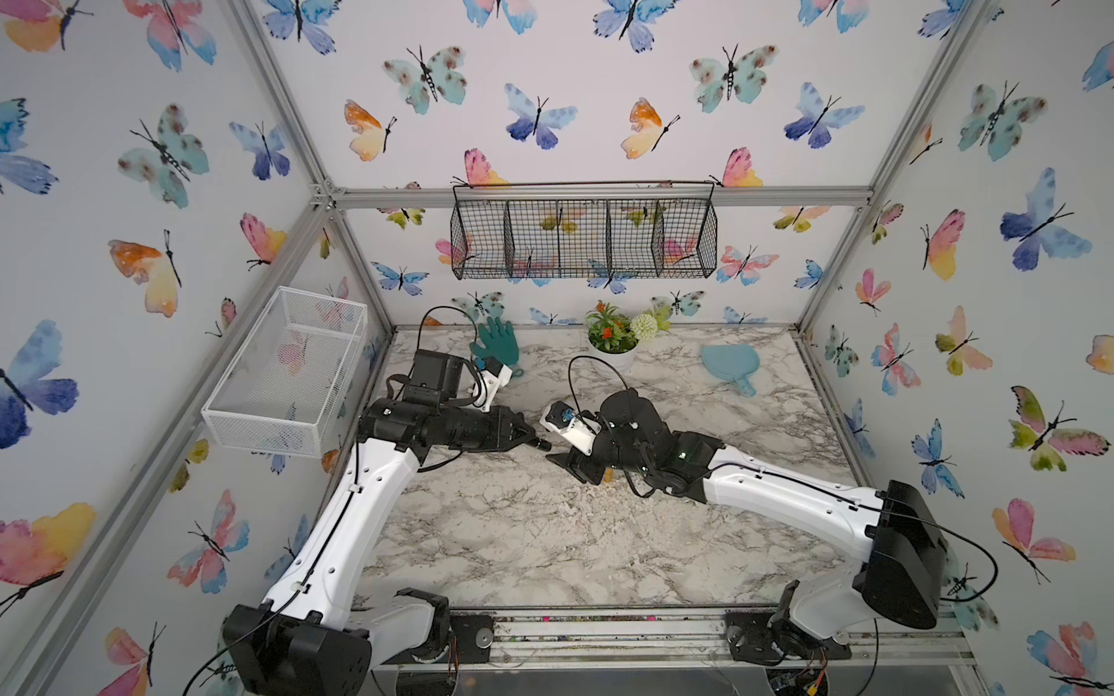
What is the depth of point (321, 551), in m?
0.416
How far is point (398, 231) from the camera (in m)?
1.039
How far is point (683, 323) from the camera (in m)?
1.279
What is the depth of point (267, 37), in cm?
74.7
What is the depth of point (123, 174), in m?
0.566
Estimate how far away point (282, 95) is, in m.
0.793
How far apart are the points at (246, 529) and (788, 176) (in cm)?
124.0
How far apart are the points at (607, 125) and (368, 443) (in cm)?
74.0
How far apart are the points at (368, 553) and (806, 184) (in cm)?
104.5
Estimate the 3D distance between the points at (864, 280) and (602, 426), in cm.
76.9
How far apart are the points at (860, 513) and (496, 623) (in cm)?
61.7
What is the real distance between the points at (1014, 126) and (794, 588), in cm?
77.9
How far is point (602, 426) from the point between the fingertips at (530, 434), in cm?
12.4
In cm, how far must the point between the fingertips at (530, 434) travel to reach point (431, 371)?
22.2
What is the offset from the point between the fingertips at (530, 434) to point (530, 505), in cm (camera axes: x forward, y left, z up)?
17.8, 1.8, -17.5
